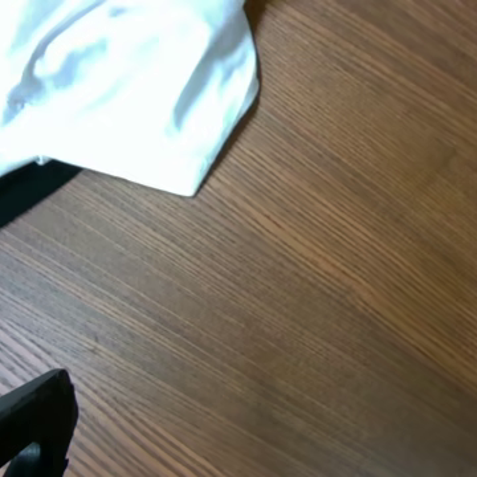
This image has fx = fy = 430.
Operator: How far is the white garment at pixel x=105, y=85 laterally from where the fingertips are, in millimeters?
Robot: Maybe 83 millimeters left.
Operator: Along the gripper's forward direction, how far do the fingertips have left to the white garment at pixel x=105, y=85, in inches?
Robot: It's 5.4 inches.
